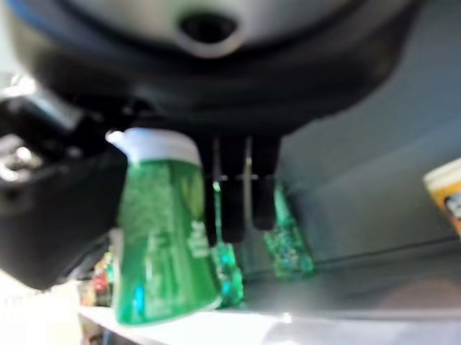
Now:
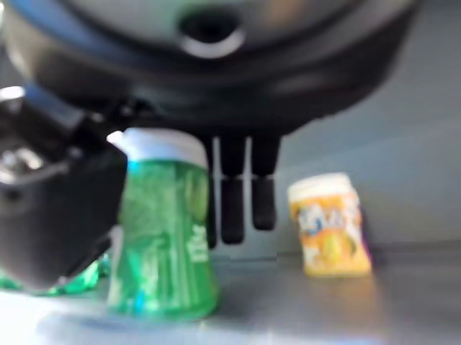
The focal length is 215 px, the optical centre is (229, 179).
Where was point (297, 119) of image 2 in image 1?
on the gripper
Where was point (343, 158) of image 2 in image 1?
out of view
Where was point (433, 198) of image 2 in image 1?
out of view
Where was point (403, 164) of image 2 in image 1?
out of view
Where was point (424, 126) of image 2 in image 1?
out of view
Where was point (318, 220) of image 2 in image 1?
out of view
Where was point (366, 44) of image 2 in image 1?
on the gripper
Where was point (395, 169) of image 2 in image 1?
out of view
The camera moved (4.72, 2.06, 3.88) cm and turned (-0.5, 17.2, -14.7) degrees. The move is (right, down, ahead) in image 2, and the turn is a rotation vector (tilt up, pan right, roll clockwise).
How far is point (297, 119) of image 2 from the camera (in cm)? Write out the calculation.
In image 1: it moves with the camera, so can't triangulate
Estimated depth ~ 6.6 cm
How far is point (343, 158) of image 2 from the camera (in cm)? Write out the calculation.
In image 1: out of view, so can't triangulate
Estimated depth ~ 24.5 cm
